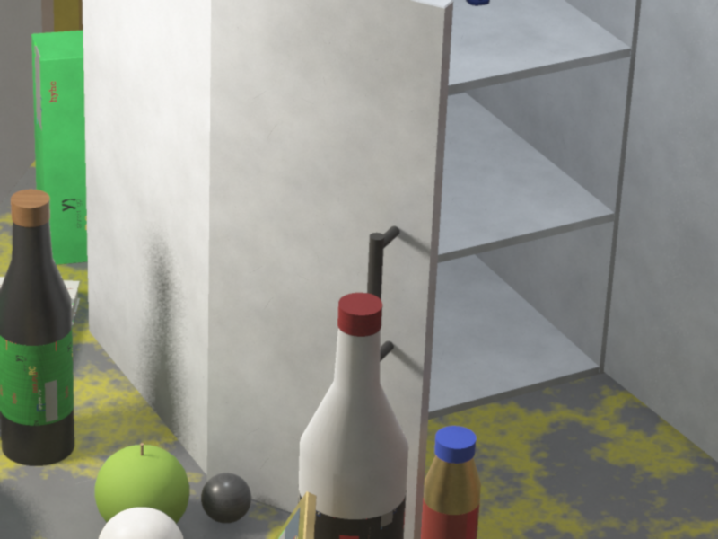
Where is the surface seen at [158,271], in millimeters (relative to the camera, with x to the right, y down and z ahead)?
(-163, 2, 2049)

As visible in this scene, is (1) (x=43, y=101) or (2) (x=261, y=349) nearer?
(2) (x=261, y=349)

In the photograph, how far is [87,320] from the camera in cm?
224.8

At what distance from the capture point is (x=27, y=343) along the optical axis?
1991 mm

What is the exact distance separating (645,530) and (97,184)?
0.544 metres

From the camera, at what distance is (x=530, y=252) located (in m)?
2.264

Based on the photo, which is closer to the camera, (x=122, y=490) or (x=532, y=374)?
(x=122, y=490)

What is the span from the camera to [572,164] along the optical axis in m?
2.167

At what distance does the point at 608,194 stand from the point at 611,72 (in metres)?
0.109

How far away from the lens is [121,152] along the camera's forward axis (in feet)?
6.780

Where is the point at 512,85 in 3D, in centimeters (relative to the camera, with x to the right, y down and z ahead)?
(13.5, -16.2, 223.1)

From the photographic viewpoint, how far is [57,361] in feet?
6.589

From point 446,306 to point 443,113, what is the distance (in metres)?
0.517

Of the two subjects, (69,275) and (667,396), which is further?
(69,275)

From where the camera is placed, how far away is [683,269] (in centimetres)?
206.2

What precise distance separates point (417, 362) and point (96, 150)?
0.396 m

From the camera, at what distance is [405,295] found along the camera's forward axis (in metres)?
1.854
